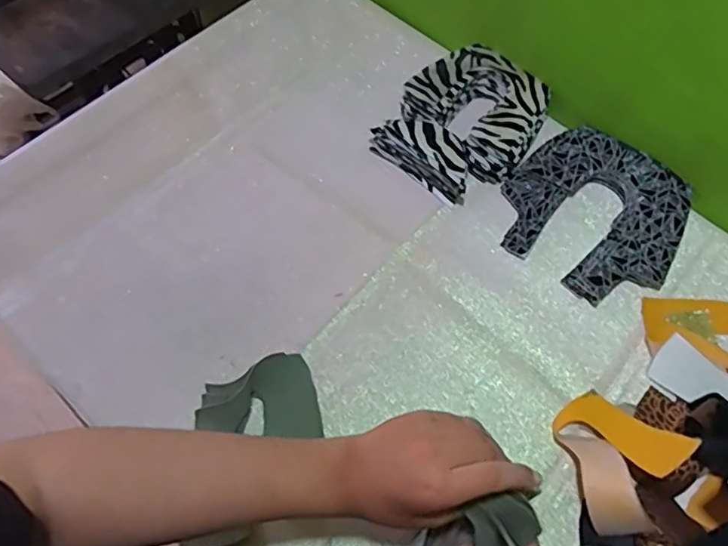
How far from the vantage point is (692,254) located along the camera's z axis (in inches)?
25.45

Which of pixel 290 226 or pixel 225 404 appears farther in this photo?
pixel 290 226

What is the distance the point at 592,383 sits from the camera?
0.597 meters

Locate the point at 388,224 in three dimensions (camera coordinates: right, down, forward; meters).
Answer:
(0.030, -0.057, 0.686)

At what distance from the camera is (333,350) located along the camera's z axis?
630 millimetres

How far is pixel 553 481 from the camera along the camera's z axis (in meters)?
0.563

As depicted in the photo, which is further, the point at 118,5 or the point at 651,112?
the point at 118,5

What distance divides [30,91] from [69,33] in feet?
0.320

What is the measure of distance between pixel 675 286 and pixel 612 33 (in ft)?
0.938

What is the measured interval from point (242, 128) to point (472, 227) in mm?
321

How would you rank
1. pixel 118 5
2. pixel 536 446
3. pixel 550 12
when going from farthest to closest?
1. pixel 118 5
2. pixel 550 12
3. pixel 536 446

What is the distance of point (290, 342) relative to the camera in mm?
636

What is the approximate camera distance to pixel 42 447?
0.389 meters

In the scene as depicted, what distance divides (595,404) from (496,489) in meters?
0.220

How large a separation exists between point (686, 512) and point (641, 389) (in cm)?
11.3

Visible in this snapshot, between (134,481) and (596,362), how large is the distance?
1.421 feet

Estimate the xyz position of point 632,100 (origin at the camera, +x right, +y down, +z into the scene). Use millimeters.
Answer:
(309, -198, 638)

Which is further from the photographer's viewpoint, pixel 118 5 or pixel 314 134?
pixel 118 5

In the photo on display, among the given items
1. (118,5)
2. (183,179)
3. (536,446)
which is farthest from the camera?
(118,5)

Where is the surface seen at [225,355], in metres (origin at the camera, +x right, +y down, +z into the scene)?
(-0.136, 0.080, 0.639)

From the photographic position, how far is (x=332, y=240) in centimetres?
68.9

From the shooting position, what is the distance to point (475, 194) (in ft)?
2.256

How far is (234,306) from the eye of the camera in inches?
26.25
